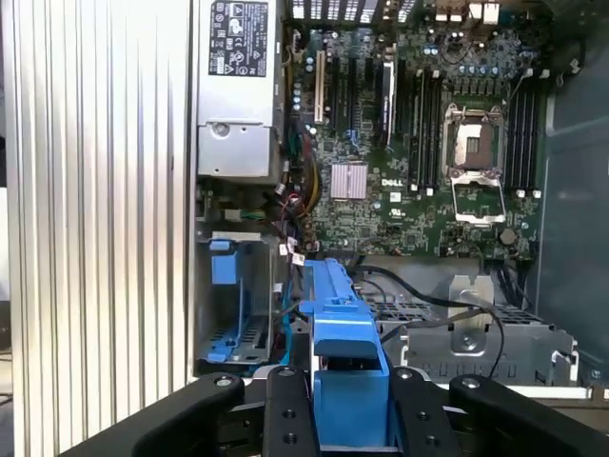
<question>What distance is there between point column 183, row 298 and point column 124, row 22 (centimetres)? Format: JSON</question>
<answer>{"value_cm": 39.6}</answer>
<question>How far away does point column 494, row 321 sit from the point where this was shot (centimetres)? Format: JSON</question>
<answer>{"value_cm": 41.0}</answer>
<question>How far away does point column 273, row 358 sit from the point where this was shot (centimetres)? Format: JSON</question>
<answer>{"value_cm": 35.7}</answer>
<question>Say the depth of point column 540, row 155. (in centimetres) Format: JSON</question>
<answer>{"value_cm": 48.1}</answer>
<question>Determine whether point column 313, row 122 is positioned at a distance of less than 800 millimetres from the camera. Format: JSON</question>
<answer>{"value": true}</answer>
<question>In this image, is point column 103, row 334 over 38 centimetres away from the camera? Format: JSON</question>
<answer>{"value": true}</answer>
